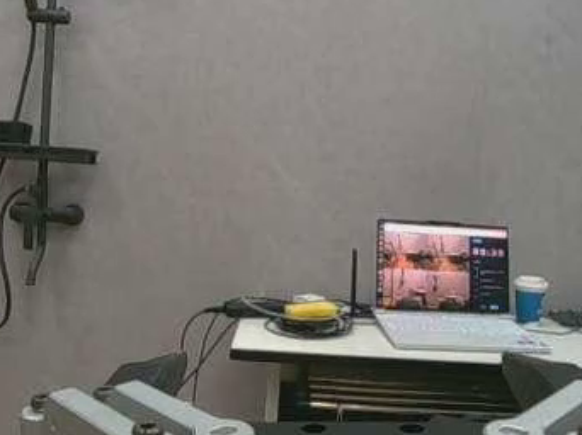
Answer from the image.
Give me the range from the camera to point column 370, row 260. Looks like 1.9 m.
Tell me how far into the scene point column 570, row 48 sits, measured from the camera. The camera is 1.8 m from point column 570, row 48.
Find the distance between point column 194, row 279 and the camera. Its depth is about 1.9 m.
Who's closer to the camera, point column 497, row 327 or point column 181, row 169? It's point column 497, row 327.
